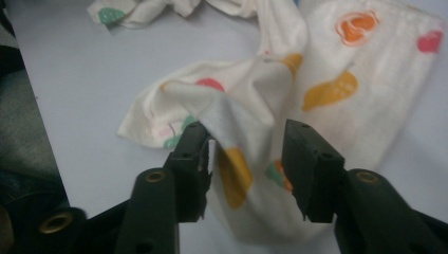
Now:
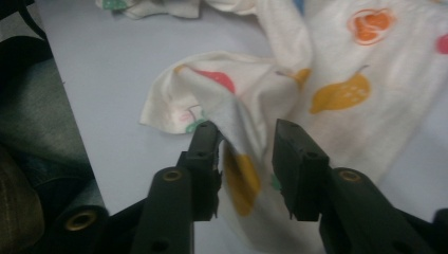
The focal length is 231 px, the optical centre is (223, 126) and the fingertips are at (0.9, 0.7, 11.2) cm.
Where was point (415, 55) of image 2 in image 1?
[398, 53]
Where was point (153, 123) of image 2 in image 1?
[131, 135]
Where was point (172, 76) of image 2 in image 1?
[157, 93]
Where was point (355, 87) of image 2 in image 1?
[343, 83]
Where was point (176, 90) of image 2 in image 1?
[159, 107]
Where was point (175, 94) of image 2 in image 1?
[157, 111]
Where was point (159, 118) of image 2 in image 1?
[137, 131]
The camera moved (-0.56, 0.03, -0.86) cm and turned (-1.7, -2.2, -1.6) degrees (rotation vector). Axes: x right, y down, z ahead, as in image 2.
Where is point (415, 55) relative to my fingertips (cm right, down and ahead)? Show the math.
In image 1: (398, 53)
Lens distortion: small
With the camera's turn undone = (398, 53) rotated by (1.7, 2.2, 1.6) degrees = (416, 48)
Parallax in y = 48 - 55 = -7 px, too small to triangulate
Depth ≈ 14.4 cm
Right of the camera ≈ 12.1 cm
Down from the camera ≈ -4.5 cm
From the fingertips = (right, down, depth) - fingertips = (12.1, -4.5, 14.4) - (0.9, 0.7, 11.2) = (11.2, -5.2, 3.2) cm
Would the fingertips close on that exact spot? no
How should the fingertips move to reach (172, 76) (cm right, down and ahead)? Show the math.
In image 1: (157, 93)
Lens distortion: small
With the camera's turn undone = (157, 93) rotated by (1.7, 2.2, 1.6) degrees = (167, 85)
Parallax in y = 85 - 76 = 9 px, too small to triangulate
Depth ≈ 14.5 cm
Right of the camera = (x - centre x) · depth / focal length = (172 - 223) · 14.5 / 231 = -3.2 cm
Down from the camera = (y - centre y) · depth / focal length = (76 - 126) · 14.5 / 231 = -3.1 cm
From the fingertips = (right, down, depth) - fingertips = (-3.2, -3.1, 14.5) - (0.9, 0.7, 11.2) = (-4.1, -3.8, 3.3) cm
Would the fingertips close on that exact spot? no
